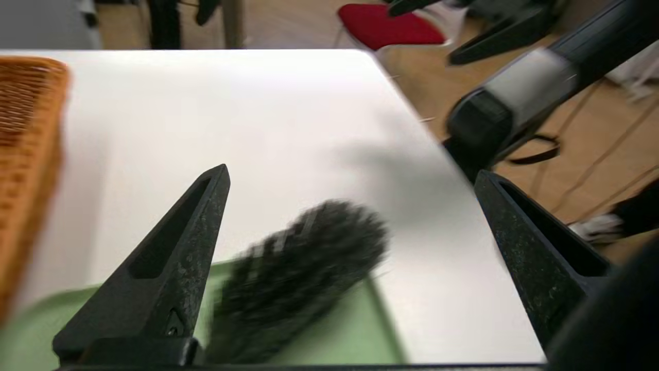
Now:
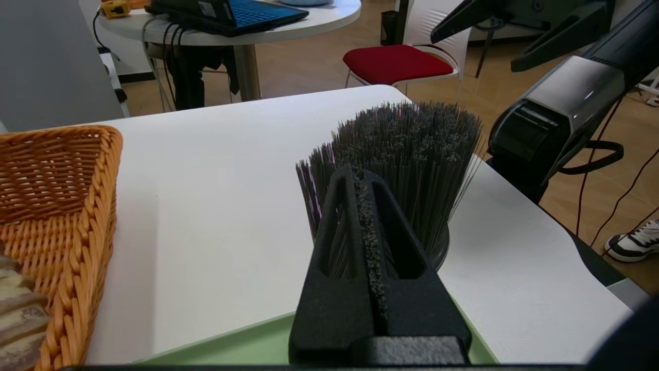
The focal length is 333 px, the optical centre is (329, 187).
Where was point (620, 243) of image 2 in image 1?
hidden
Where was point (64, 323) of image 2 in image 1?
out of view
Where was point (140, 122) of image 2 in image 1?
[101, 58]
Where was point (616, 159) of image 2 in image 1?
[551, 155]
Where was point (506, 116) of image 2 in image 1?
[462, 102]
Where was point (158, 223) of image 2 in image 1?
[108, 164]
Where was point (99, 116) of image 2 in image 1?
[63, 40]
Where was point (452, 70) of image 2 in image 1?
[444, 41]
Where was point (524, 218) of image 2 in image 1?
[457, 199]
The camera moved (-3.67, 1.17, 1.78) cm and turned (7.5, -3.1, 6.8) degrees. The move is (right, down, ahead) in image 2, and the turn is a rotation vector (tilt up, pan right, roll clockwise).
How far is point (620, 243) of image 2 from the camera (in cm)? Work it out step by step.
Match in image 1: hidden, so can't triangulate
Depth ~ 113.0 cm
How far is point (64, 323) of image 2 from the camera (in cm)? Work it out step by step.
Match in image 1: out of view, so can't triangulate
Depth ~ 16.4 cm
